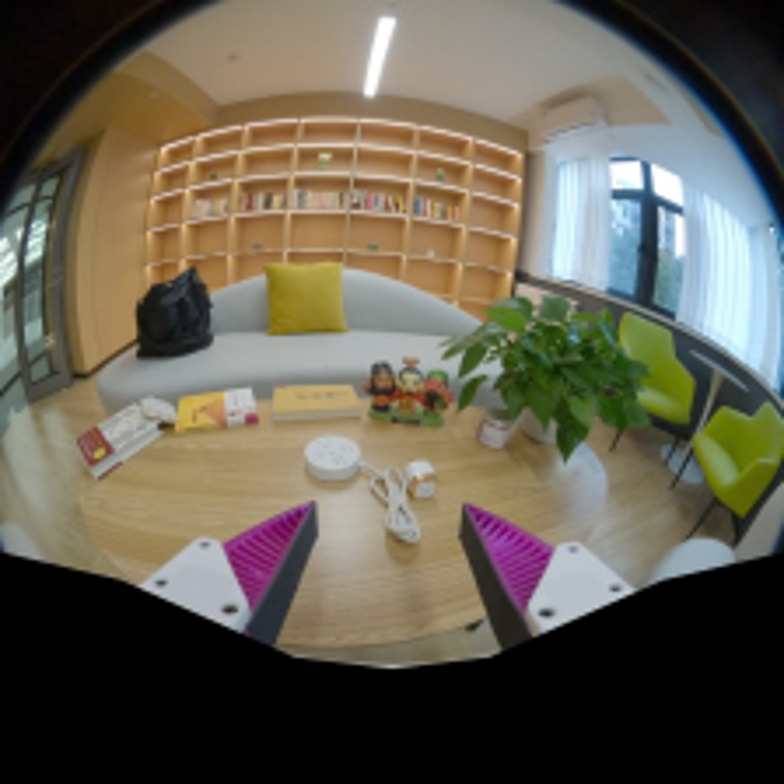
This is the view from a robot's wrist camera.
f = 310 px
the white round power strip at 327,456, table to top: 3.0 cm
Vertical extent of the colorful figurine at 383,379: 10.8 cm
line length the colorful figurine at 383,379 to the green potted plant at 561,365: 37.3 cm
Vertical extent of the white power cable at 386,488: 3.1 cm
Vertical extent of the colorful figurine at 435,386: 10.0 cm
